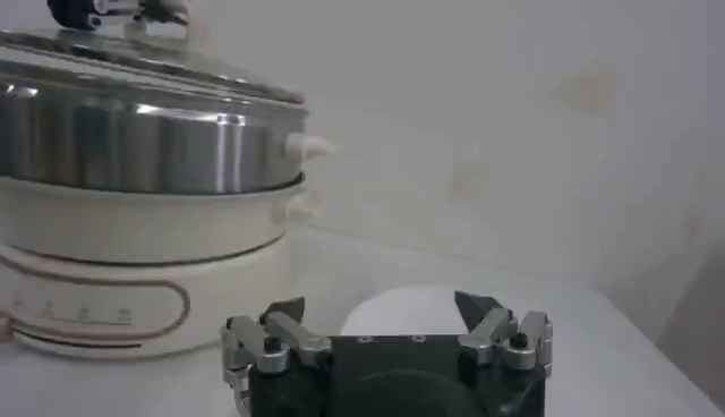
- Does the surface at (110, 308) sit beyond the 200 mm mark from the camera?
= yep
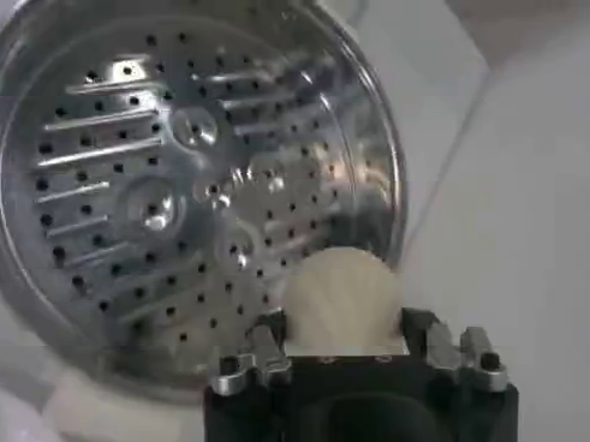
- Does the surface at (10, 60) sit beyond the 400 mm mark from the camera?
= nope
